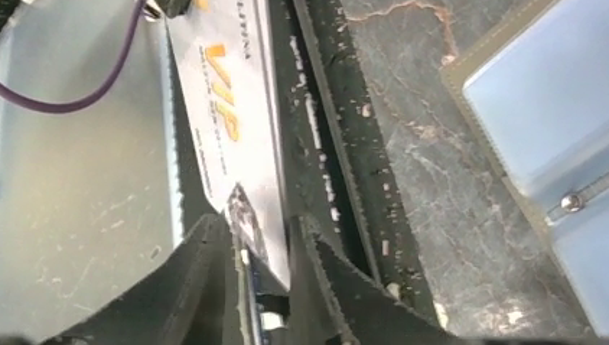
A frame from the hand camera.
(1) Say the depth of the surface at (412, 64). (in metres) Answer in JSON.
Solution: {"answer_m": 0.291}
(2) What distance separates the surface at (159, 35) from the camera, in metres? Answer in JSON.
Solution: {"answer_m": 0.485}
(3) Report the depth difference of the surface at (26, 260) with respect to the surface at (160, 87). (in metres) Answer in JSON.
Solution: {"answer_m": 0.097}
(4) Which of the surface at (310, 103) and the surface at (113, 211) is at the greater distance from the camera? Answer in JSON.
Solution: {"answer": "surface at (113, 211)"}
